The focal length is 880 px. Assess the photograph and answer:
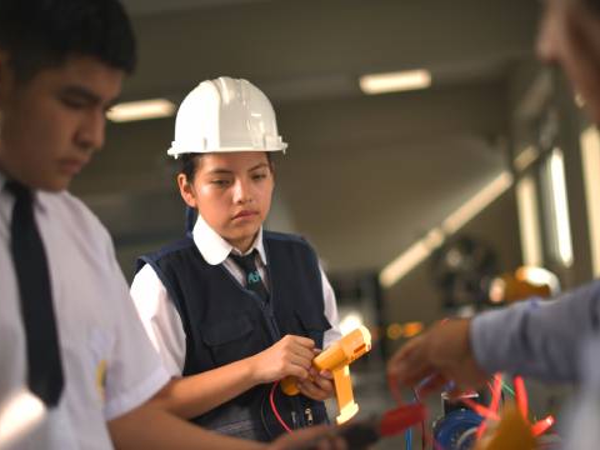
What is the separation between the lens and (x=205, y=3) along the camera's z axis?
22.7 ft

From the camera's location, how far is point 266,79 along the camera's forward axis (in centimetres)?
718

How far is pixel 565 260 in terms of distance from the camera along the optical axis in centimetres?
920

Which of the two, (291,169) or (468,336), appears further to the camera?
(291,169)

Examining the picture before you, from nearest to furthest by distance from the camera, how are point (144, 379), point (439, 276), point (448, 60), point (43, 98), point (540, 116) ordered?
point (43, 98) → point (144, 379) → point (448, 60) → point (540, 116) → point (439, 276)

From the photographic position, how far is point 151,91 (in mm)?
7206

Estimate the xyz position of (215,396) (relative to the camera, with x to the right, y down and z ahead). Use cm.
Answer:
(-18, 36, 184)

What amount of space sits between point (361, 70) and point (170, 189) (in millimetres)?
4255

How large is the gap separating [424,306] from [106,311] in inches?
460

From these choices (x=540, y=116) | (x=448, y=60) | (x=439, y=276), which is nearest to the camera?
(x=448, y=60)

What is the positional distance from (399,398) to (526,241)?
11.3 m

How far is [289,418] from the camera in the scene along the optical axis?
199 cm

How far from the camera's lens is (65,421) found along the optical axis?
1.25m

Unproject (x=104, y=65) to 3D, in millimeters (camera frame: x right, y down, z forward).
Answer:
(-274, -223, 1243)

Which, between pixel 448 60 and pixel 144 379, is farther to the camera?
pixel 448 60

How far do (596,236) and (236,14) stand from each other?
10.8 feet

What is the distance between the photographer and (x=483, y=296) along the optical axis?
33.8ft

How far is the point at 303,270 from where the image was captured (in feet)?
7.22

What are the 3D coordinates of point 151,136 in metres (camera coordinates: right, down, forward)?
(-1.98, -1.18, 11.87)

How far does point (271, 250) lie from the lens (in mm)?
2185

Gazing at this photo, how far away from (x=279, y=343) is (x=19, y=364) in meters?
0.76

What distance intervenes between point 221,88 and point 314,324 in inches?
24.6
